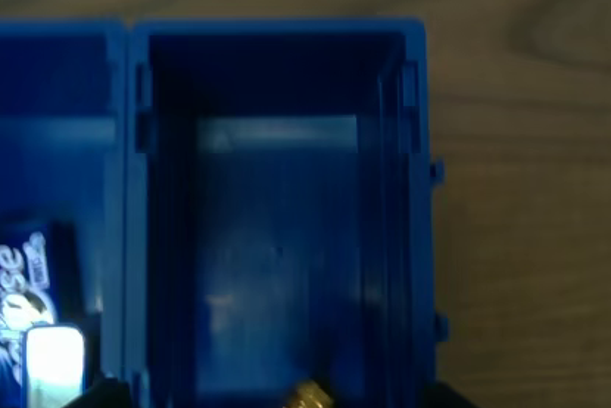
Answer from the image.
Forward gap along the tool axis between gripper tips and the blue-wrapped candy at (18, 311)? approximately 8.9 cm
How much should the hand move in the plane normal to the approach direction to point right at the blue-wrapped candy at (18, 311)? 11.4 cm to the left, 5.2 cm down
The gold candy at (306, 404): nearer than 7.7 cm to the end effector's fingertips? nope
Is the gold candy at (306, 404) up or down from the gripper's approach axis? down
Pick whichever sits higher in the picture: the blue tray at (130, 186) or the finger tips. the blue tray at (130, 186)
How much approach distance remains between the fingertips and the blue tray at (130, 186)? approximately 7.4 cm
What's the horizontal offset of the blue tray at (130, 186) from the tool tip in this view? 5.1 cm to the left
